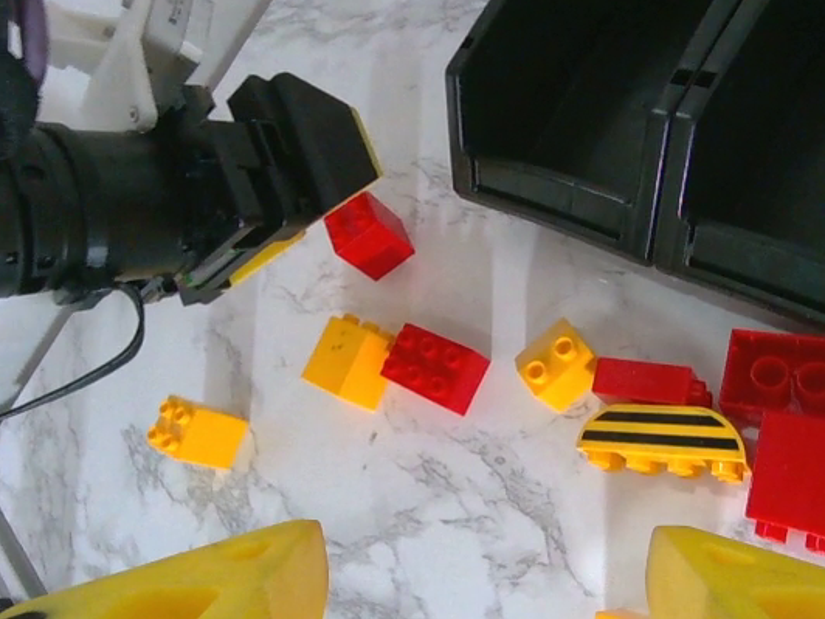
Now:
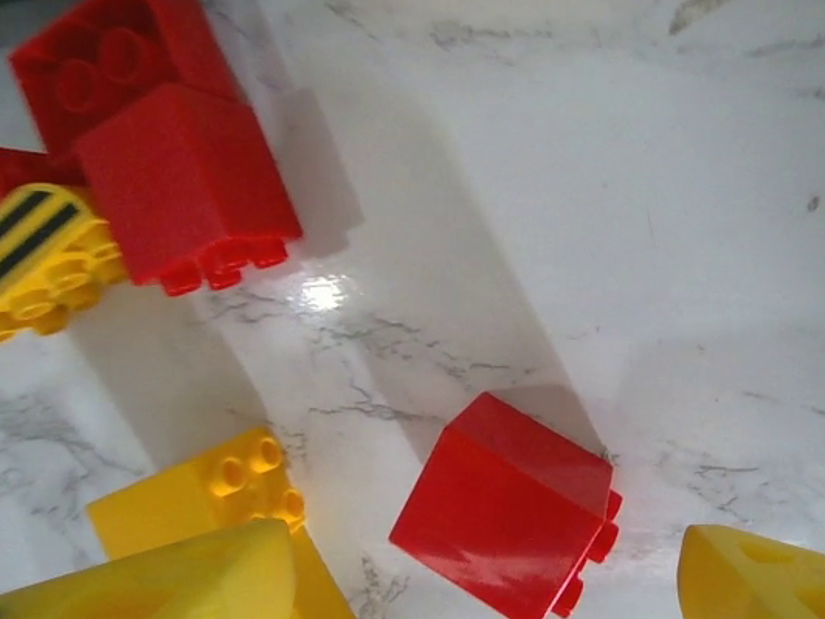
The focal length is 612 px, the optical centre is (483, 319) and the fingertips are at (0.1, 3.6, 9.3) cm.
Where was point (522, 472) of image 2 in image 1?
out of view
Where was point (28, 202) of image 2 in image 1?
[702, 418]
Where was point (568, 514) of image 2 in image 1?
out of view
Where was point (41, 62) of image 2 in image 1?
[750, 345]
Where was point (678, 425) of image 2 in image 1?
out of view
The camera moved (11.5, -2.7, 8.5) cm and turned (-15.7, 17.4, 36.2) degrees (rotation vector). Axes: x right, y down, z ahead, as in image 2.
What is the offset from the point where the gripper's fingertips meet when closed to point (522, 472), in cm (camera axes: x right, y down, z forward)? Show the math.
Match in image 1: out of view, so can't triangulate
Depth by eye: about 12.7 cm
Right of the camera = (x - centre x) * depth / focal length = (522 - 483) * 12.7 / 612 = 0.8 cm
Down from the camera = (y - centre y) * depth / focal length = (472 - 319) * 12.7 / 612 = 3.2 cm
From the fingertips = (right, down, depth) - fingertips = (0.8, 3.2, 12.7) - (0.1, 3.6, 9.3) = (0.7, -0.4, 3.4) cm
If I closed now, would that point be between the fingertips? no
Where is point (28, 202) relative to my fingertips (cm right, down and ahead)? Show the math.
Match in image 1: (702, 418)
Lens distortion: small
Corrected for the turn = (702, 418) rotated by (15.7, -17.4, -36.2) degrees = (484, 171)
Shift in x = 484 - 28 = 456 px
Pixels from centre = 484 - 483 = 1 px
Depth = (focal length * move right - pixels from centre * move ahead) / shift = (612 * 11.5 - 1 * 8.5) / 456 = (7038 - 8.5) / 456 = 7029.5 / 456 = 15.4 cm
Right of the camera: about -11.6 cm
Down from the camera: about -3.0 cm
From the fingertips = (right, down, depth) - fingertips = (-11.6, -3.0, 15.4) - (0.1, 3.6, 9.3) = (-11.7, -6.6, 6.1) cm
If I closed now, would that point be between the fingertips? no
